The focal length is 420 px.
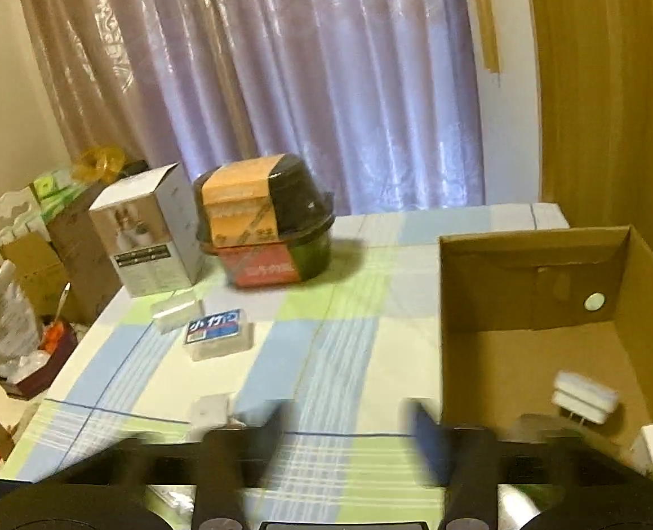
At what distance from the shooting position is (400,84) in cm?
137.9

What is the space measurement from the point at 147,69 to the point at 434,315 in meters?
1.554

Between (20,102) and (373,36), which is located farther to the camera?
(20,102)

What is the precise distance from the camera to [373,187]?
1.635 metres

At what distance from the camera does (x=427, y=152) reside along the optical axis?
59.18 inches

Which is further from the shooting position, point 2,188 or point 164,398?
point 2,188

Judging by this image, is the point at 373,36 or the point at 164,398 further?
the point at 373,36

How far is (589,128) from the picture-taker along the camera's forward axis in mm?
579

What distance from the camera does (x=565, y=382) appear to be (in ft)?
1.026

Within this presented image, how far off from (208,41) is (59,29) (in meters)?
0.828

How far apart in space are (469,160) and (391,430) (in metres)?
1.318

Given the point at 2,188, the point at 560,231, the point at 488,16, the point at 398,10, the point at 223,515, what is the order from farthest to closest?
the point at 2,188 > the point at 398,10 > the point at 488,16 > the point at 560,231 > the point at 223,515

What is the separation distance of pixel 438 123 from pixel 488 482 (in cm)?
151.5

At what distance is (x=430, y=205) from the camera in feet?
5.305

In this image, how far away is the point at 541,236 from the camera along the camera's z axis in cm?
37.5

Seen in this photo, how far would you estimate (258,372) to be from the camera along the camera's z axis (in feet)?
1.591

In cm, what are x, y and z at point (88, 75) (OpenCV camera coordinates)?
(-106.7, -87.8, 154.4)

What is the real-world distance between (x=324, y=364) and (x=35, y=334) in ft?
3.568

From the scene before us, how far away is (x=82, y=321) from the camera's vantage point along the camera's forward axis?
4.000 feet

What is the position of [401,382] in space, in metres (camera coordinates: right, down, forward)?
(0.079, 0.123, 0.426)

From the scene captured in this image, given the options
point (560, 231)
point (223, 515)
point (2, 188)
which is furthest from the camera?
point (2, 188)

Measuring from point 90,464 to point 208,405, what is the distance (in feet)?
1.184

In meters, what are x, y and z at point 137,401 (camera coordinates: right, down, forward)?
(-0.246, 0.169, 0.484)
